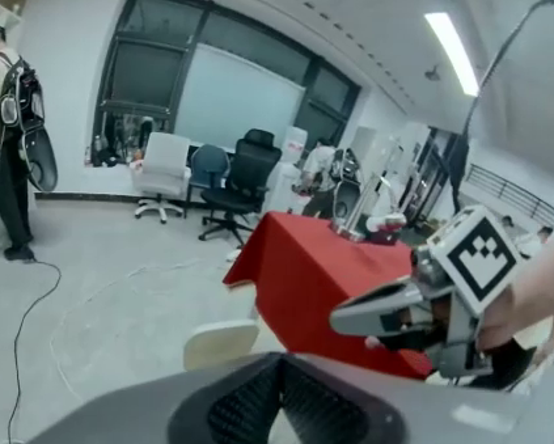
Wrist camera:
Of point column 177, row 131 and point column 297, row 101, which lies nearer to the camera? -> Going with point column 177, row 131.
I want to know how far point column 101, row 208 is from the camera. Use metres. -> Around 1.73 m.
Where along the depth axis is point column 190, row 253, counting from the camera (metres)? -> Roughly 1.56 m.
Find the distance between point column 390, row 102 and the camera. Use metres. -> That's 3.18 m.
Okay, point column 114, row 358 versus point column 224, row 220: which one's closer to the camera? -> It's point column 114, row 358.
